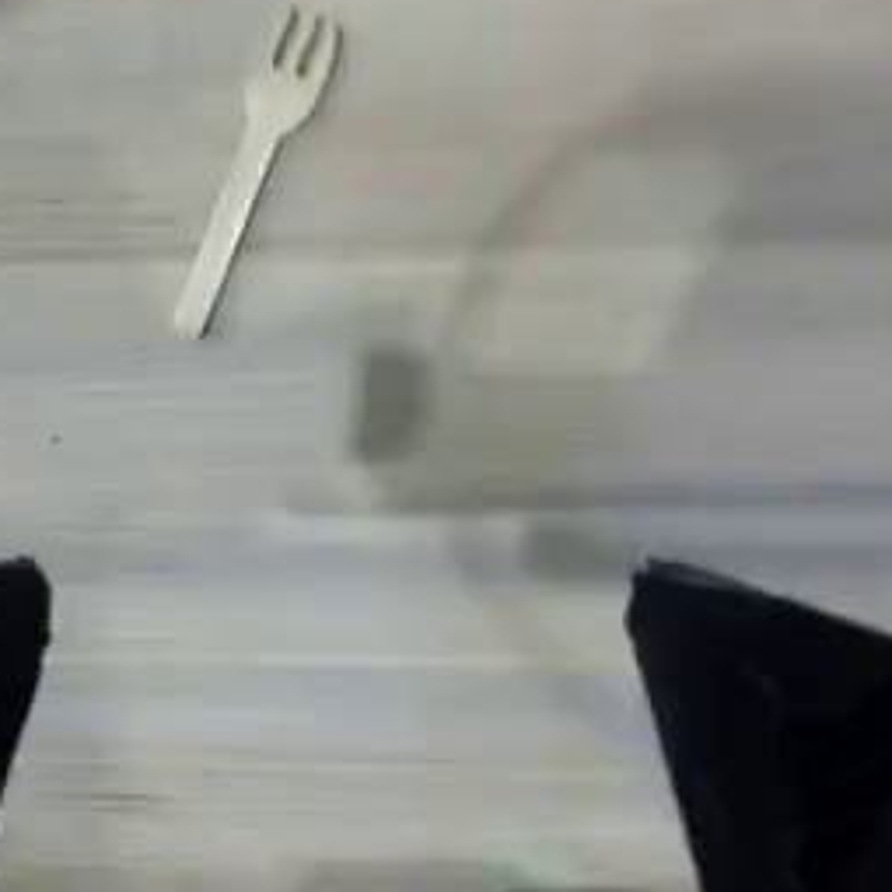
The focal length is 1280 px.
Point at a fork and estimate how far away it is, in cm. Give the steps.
Position in the image: (288, 82)
Edge pixels: (175, 310), (319, 18)
Size in pixels = √((319 − 175)² + (310 − 18)²) = 326 px
Actual size ≈ 10.5 cm
Depth = focal length × actual size ÷ size in pixels = 1280 × 10.5 ÷ 326 = 41.2 cm
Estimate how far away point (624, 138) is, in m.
0.405
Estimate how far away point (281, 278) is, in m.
0.431
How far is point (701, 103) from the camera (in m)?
0.399
